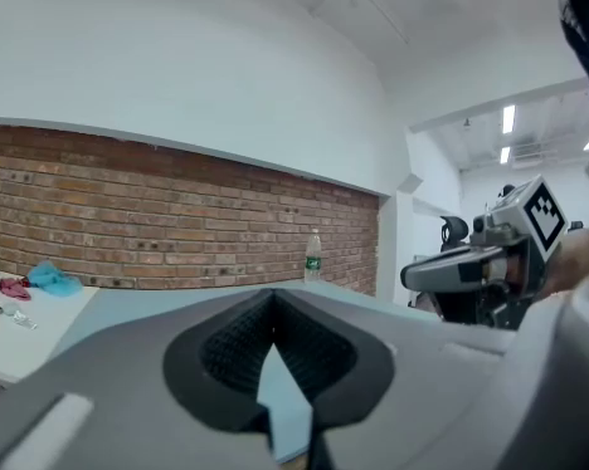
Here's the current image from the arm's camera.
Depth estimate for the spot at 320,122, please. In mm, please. 1064 millimetres, roughly.
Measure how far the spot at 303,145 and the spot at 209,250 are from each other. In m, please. approx 0.754 metres
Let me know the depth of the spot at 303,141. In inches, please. I'd say 39.0 inches.
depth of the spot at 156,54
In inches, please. Approximately 18.5 inches.
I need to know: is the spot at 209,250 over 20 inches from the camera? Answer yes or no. yes
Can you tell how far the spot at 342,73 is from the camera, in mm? Close to 1230 millimetres.
